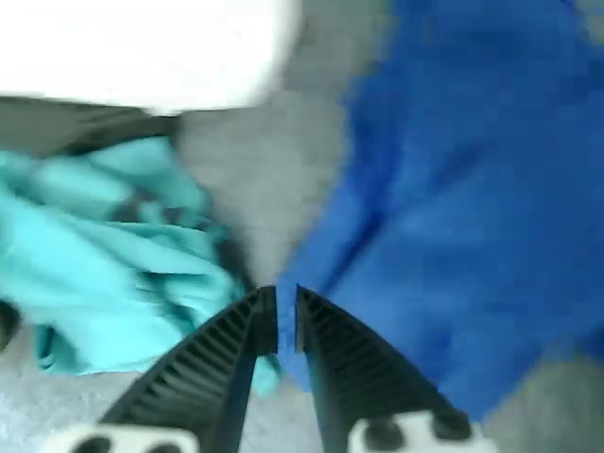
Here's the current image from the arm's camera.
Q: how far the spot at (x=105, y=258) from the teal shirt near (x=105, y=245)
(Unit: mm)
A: 5 mm.
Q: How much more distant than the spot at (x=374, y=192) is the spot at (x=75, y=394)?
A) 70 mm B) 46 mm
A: B
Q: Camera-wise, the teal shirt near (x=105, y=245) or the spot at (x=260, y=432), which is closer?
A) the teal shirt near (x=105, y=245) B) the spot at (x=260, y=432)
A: A
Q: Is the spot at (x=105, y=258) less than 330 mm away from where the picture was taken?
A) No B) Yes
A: B
